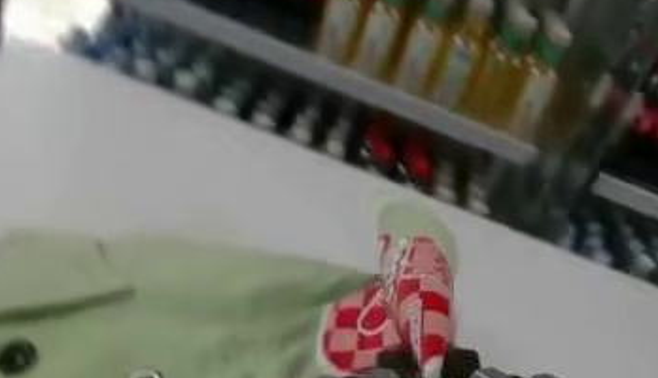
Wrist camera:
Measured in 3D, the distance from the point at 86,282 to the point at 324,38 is 0.801 m.
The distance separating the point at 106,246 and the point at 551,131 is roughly 0.853 m.
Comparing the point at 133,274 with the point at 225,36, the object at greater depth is the point at 225,36.
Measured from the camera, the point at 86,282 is 0.347 m away.
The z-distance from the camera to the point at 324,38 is 1.077 m.
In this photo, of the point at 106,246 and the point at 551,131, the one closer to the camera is the point at 106,246.
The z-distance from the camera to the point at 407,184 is 1.145 m.
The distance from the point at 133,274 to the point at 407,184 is 0.824 m.
